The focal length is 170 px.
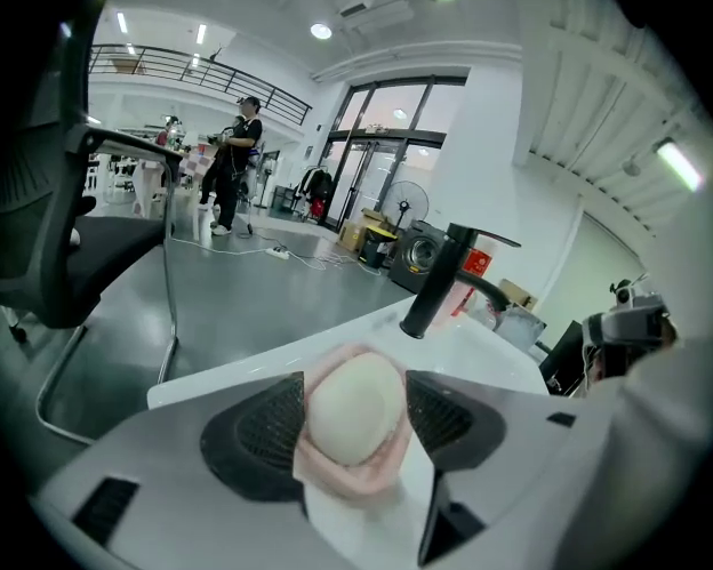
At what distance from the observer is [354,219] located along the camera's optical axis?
3.902 metres

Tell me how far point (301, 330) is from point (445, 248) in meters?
0.901

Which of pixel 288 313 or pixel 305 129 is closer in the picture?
pixel 288 313

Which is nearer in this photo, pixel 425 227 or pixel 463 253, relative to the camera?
pixel 463 253

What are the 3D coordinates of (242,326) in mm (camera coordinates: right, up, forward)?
(-573, -207, 761)

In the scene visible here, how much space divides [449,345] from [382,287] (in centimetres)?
169.8

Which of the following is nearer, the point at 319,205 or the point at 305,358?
the point at 305,358

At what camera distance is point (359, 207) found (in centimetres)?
377.5

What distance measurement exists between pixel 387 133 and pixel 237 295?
13.972 feet

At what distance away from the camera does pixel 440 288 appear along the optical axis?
226mm

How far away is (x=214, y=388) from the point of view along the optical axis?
9.5 cm

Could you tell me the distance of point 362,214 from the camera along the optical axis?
3.158 metres

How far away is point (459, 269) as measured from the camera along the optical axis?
21.4 centimetres

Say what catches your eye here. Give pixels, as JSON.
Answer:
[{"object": "pink soap dish", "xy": [342, 480]}]

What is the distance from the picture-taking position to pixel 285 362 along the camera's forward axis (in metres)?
0.144

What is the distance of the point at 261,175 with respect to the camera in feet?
14.643

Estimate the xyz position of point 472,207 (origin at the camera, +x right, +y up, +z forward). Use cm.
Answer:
(175.5, 118.4, 217.9)

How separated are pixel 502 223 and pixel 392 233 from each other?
68.64 inches
